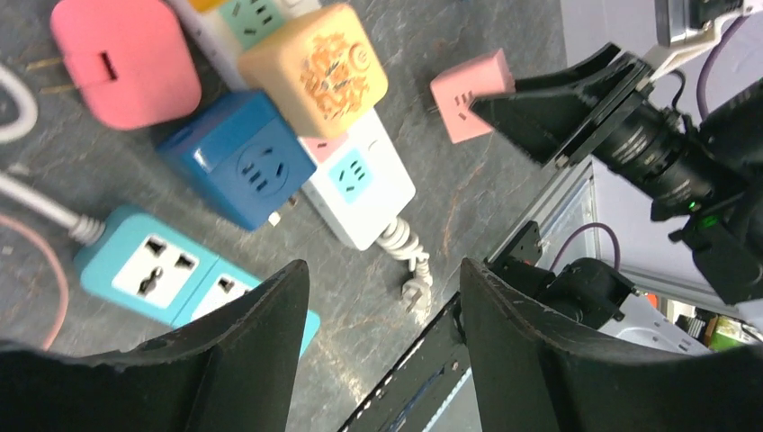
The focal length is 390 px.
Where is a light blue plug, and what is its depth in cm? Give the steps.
Location: (149, 270)
Endpoints: (141, 314), (186, 237)
Apparent size = √((186 - 141)² + (314 - 237)²) = 89 px
Physical size ≈ 4.9 cm
Distance = focal length · physical size / apparent size = 390 · 4.9 / 89 = 21.5 cm
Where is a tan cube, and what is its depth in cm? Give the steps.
Location: (313, 65)
Endpoints: (276, 105), (368, 38)
Apparent size = √((368 - 276)² + (105 - 38)²) = 114 px
Physical size ≈ 6.3 cm
Distance = focal length · physical size / apparent size = 390 · 6.3 / 114 = 21.6 cm
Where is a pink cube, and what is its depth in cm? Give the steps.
Location: (480, 76)
Endpoints: (439, 111), (514, 83)
Apparent size = √((514 - 439)² + (111 - 83)²) = 80 px
Physical size ≈ 6.8 cm
Distance = focal length · physical size / apparent size = 390 · 6.8 / 80 = 33.1 cm
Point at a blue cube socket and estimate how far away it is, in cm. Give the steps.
Location: (237, 155)
Endpoints: (200, 193), (287, 125)
Apparent size = √((287 - 200)² + (193 - 125)²) = 110 px
Physical size ≈ 6.1 cm
Distance = focal length · physical size / apparent size = 390 · 6.1 / 110 = 21.6 cm
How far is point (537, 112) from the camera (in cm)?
30.7
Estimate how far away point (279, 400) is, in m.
0.11
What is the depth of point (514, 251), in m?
0.54
